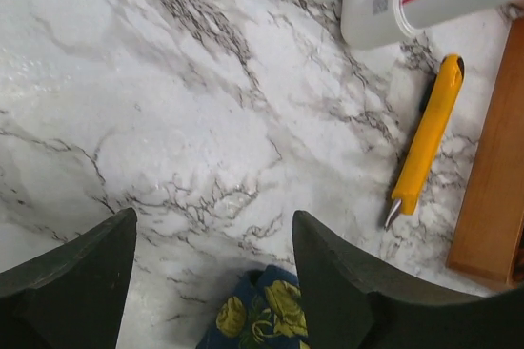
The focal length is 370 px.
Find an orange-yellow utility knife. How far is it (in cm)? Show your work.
Location: (451, 76)
Edge pixels: (398, 215), (458, 56)
Size in the image = √((458 − 398)² + (215 − 56)²) = 170 px
True size ≈ 13.0 cm
Distance from the camera = focal length × true size ÷ size in the image = 370 × 13.0 ÷ 170 = 28.3 cm
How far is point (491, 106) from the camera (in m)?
0.357
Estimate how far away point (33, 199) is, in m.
0.163
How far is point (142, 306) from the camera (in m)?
0.191
